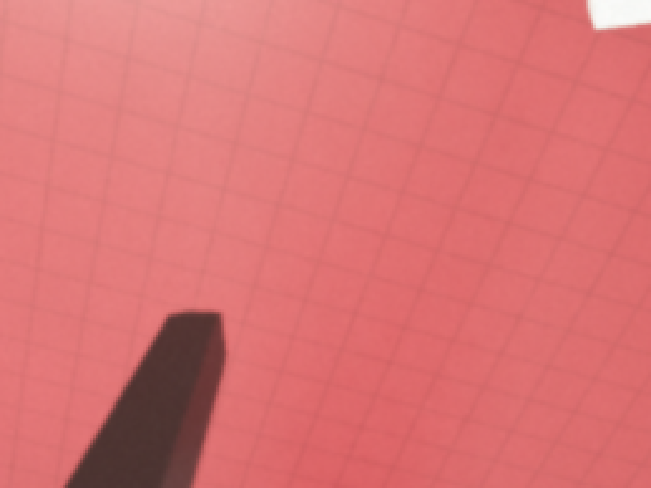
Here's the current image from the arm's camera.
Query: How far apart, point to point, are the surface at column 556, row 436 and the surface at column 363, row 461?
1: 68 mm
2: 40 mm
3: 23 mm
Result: 1
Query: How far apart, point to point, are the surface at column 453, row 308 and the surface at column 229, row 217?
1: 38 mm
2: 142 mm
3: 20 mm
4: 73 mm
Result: 4
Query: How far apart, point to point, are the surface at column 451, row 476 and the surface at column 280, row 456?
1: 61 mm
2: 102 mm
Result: 1
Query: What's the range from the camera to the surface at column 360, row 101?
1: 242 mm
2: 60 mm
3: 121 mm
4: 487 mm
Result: 1
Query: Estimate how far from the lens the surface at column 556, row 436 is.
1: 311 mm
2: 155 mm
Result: 1
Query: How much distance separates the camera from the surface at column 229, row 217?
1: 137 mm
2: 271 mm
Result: 2
